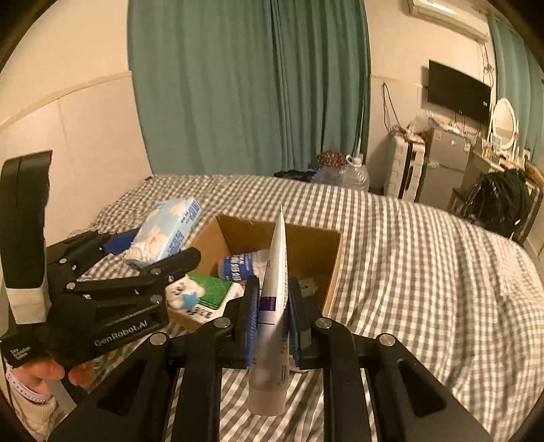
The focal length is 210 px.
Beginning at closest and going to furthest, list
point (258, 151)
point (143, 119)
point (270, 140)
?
point (143, 119) → point (258, 151) → point (270, 140)

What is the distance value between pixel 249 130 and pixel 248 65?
0.574 m

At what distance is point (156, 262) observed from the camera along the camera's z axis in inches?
5.07

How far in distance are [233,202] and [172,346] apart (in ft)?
1.646

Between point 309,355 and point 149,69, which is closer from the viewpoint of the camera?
point 309,355

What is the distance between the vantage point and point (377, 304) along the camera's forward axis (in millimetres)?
281

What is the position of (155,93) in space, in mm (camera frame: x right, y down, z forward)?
(-537, -620, 708)

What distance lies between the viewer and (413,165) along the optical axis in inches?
51.96

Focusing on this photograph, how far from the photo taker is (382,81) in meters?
1.374

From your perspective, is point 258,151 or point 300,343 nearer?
point 300,343

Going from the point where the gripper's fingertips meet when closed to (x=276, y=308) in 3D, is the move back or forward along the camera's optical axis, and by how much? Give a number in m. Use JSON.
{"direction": "back", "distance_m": 0.032}

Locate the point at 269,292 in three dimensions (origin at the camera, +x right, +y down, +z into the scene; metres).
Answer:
(-0.002, 0.032, 0.102)

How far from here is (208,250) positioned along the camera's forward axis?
346 mm

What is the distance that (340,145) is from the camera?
2047 millimetres

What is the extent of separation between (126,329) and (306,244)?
269 mm

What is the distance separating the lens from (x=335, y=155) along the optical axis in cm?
198.1

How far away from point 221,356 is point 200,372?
0.014 meters

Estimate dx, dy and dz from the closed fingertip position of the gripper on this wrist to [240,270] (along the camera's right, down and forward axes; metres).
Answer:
(-0.049, 0.029, 0.189)

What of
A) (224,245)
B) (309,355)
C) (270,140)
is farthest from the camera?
(270,140)

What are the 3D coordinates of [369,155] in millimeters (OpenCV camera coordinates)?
(976, -722, 1848)

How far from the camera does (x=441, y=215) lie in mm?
407

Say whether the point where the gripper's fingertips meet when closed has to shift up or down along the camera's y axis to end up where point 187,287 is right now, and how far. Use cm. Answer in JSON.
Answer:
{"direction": "down", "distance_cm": 3.8}

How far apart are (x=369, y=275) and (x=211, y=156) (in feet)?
3.840

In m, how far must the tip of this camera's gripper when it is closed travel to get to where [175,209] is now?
0.105

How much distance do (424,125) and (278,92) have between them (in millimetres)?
1446

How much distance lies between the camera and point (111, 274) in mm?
398

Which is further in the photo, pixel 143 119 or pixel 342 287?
pixel 143 119
